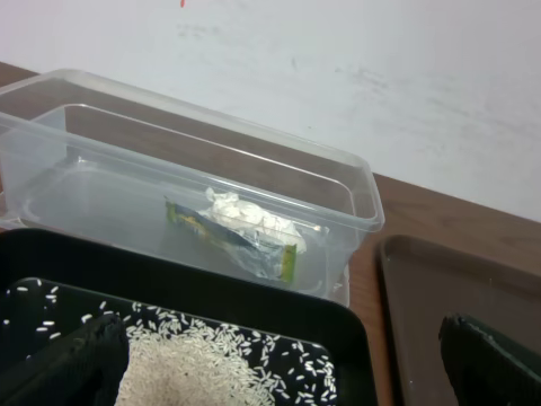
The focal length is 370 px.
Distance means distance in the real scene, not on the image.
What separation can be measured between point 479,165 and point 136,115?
0.538 meters

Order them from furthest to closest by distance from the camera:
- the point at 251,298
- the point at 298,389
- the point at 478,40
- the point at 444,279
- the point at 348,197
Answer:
the point at 478,40 → the point at 444,279 → the point at 348,197 → the point at 251,298 → the point at 298,389

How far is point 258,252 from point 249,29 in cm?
37.3

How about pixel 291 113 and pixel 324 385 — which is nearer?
pixel 324 385

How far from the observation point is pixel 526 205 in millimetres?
630

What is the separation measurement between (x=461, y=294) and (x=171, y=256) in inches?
12.30

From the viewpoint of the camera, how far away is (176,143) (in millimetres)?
392

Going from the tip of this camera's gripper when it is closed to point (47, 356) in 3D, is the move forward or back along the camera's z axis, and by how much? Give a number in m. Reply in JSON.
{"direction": "back", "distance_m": 0.023}

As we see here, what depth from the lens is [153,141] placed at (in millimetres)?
393

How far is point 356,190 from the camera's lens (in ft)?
1.178

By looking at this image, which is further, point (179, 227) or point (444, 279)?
point (444, 279)

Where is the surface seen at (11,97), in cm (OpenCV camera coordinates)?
(-20.5, -8.4, 29.5)

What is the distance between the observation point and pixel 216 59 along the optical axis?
55.8 cm

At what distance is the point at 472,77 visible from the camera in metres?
0.535

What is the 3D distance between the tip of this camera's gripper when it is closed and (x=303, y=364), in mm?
202

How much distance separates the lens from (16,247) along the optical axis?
0.261 m

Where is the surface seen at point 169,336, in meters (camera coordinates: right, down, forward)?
(-0.072, 0.096, 0.265)

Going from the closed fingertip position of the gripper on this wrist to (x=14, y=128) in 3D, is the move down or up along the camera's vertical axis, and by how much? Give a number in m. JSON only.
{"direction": "up", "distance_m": 0.087}

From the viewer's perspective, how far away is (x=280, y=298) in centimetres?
28.1

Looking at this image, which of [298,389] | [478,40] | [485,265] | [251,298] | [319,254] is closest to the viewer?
[298,389]

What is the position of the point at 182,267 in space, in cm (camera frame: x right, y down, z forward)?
(-6.5, 4.8, 27.4)

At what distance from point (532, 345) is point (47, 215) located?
476 mm

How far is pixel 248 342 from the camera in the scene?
0.279 meters

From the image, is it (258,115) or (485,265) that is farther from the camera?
(258,115)

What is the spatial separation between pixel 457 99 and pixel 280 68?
0.911 feet

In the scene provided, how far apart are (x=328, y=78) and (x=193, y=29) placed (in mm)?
213

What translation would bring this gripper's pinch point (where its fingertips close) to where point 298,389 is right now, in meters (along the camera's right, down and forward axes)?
(0.017, 0.098, 0.162)
